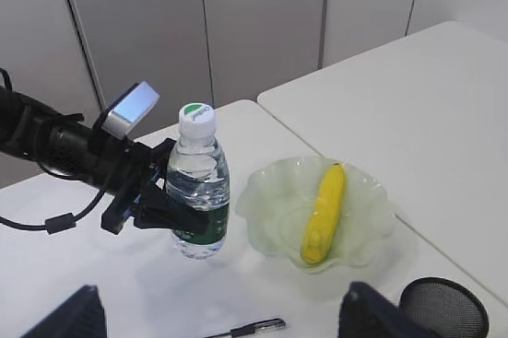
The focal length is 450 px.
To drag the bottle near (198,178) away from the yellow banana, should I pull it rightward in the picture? no
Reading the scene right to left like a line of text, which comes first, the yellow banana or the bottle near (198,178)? the yellow banana
